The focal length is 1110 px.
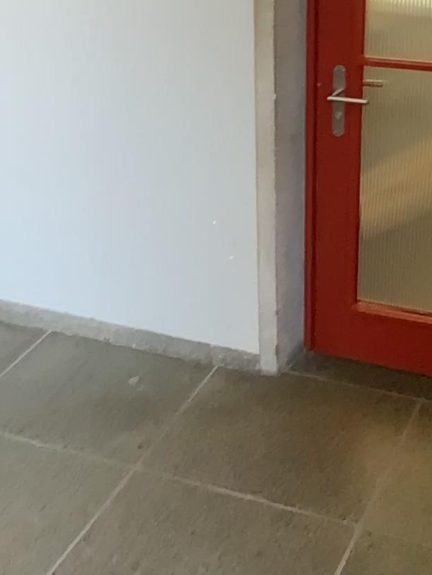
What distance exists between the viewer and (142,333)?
407 cm

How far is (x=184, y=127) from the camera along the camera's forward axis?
143 inches

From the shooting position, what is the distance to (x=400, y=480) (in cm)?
335

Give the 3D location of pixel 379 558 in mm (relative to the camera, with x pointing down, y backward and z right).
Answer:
(739, -3057, 446)

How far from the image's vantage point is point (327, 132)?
3616mm

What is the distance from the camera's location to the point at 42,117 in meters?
3.85

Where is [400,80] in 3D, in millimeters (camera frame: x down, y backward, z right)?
(-645, -3440, 574)

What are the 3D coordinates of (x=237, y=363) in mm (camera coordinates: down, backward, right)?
(269, -3919, 75)

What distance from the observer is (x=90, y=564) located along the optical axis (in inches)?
122

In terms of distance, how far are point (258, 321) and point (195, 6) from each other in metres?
1.09

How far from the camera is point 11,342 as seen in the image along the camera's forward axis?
4128mm

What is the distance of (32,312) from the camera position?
4.25 m

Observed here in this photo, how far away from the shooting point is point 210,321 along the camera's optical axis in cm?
393
